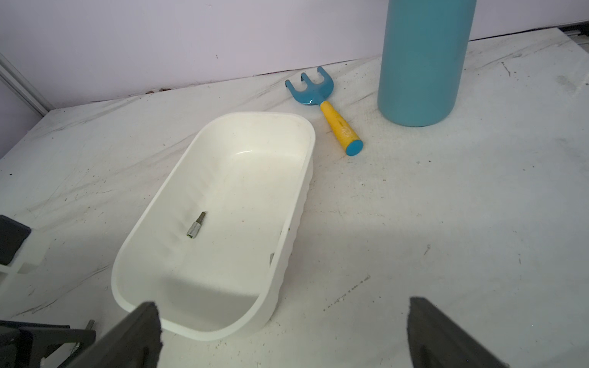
Input: As seen in the photo, which lies farther from the camera: the point at (529, 356) or the point at (282, 26)?
Output: point at (282, 26)
Input: Tell me if the point at (72, 363) is nearer to the camera than 3 centimeters. (yes/no)
Output: No.
Input: what is distance of the point at (316, 258) to the camera
[cm] Digits only.
Output: 28.0
Input: Next, the distance between the point at (316, 258) and the point at (72, 363). [cm] Digits only.
Output: 22.9
Input: What is the distance between the camera and the point at (561, 168) in cm? Digits only.
Output: 29.0
